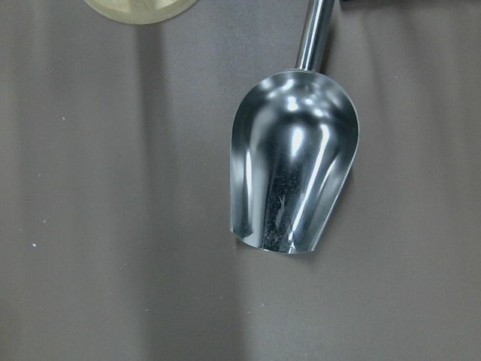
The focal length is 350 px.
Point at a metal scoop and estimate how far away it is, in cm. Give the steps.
Position in the image: (294, 165)
Edges: (288, 253), (299, 47)
Span in the image = sqrt((299 - 288)**2 + (253 - 47)**2) = 206 px
Real span ~ 16.5 cm
Depth = focal length * real span / span in the image = 350 * 16.5 / 206 = 28.0 cm
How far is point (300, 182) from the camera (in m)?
0.280
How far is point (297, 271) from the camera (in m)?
0.298
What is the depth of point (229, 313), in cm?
30.1
